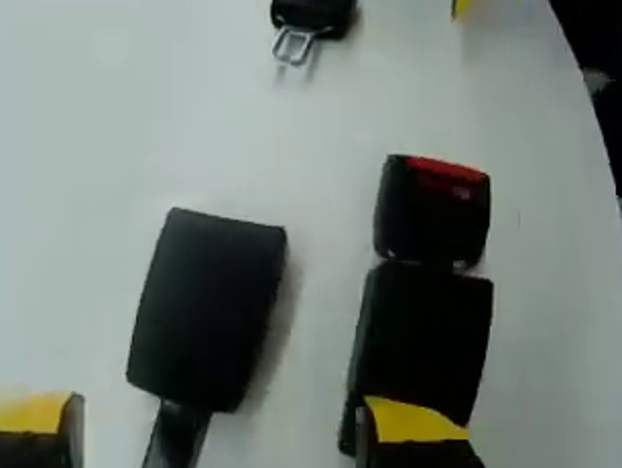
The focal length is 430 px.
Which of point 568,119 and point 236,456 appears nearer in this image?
point 236,456

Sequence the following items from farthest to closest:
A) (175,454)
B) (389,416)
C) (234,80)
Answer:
1. (234,80)
2. (175,454)
3. (389,416)

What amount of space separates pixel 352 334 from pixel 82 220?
0.139 m

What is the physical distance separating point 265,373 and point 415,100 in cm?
16.6

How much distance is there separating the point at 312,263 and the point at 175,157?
0.288 feet

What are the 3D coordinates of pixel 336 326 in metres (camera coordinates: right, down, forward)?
(0.012, 0.039, 0.180)

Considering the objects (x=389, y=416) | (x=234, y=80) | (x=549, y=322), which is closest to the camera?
(x=389, y=416)

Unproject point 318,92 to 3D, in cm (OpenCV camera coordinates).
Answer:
(0.6, -7.8, 23.2)

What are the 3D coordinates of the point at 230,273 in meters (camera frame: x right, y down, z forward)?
(-0.030, 0.015, 0.160)

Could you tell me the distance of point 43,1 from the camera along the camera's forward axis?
263 millimetres

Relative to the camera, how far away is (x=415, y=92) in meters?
0.237

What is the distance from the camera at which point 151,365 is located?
147mm

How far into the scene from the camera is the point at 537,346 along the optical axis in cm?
18.2

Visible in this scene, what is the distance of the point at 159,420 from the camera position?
15.2cm

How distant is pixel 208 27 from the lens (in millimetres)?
250

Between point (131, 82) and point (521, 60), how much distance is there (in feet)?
0.859

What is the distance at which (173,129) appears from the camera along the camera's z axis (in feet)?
0.705

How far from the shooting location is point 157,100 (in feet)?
0.731

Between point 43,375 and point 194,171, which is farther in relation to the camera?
point 194,171

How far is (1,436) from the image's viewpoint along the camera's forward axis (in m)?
0.069

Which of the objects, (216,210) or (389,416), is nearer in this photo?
(389,416)

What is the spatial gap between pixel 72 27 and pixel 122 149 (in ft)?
0.432

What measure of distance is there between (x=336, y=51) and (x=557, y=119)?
0.498ft
